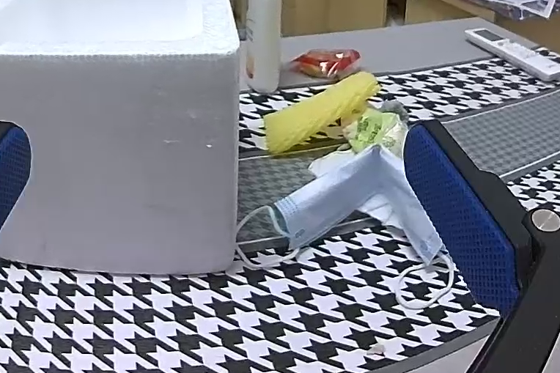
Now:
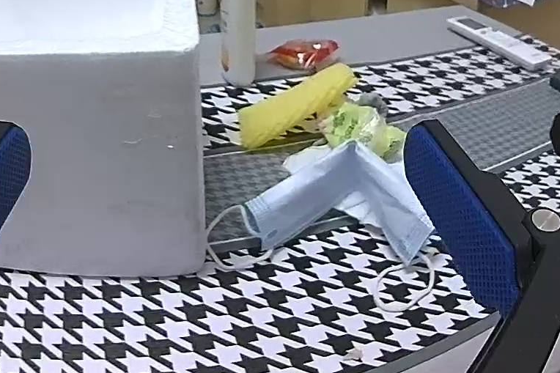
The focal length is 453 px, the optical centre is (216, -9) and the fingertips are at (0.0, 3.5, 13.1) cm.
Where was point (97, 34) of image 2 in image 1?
[138, 37]
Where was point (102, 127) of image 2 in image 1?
[143, 127]
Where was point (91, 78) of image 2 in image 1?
[131, 79]
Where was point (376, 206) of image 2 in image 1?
[399, 208]
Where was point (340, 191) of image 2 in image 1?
[363, 194]
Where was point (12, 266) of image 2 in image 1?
[42, 263]
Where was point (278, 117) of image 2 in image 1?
[303, 123]
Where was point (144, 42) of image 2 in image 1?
[185, 45]
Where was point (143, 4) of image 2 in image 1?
[180, 9]
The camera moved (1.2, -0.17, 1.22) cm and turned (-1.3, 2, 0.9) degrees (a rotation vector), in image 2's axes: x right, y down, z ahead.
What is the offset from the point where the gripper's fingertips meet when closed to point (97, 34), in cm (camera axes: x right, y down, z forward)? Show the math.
In image 1: (138, 37)
Lens distortion: too large to triangulate
Depth ≈ 35.8 cm
Right of the camera ≈ -9.6 cm
Down from the camera ≈ 3.4 cm
Offset = (right, down, depth) - fingertips = (-9.6, 3.4, 35.8) - (0.0, 3.5, 13.1) = (-9.6, -0.1, 22.7) cm
Between the fingers? no
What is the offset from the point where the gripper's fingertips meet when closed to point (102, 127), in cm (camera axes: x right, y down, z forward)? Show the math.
In image 1: (143, 127)
Lens distortion: too large to triangulate
Depth ≈ 20.8 cm
Right of the camera ≈ -5.5 cm
Down from the camera ≈ 6.6 cm
Offset = (right, down, depth) - fingertips = (-5.5, 6.6, 20.8) - (0.0, 3.5, 13.1) = (-5.5, 3.1, 7.7) cm
Between the fingers? no
